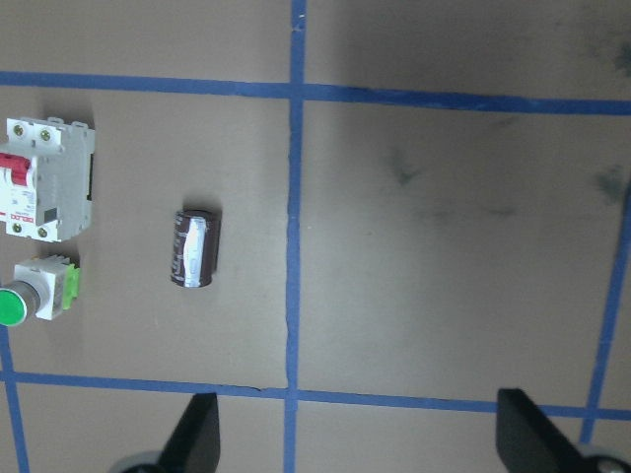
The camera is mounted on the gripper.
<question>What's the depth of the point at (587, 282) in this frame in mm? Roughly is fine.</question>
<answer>approximately 341 mm</answer>
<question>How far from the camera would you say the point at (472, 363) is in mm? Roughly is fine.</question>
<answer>approximately 361 mm</answer>
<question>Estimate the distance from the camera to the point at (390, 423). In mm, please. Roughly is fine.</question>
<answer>approximately 377 mm</answer>
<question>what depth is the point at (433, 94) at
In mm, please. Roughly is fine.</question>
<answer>approximately 313 mm</answer>
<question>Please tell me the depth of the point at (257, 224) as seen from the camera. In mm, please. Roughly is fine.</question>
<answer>approximately 341 mm</answer>
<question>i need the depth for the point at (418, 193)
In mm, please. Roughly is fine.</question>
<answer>approximately 330 mm</answer>
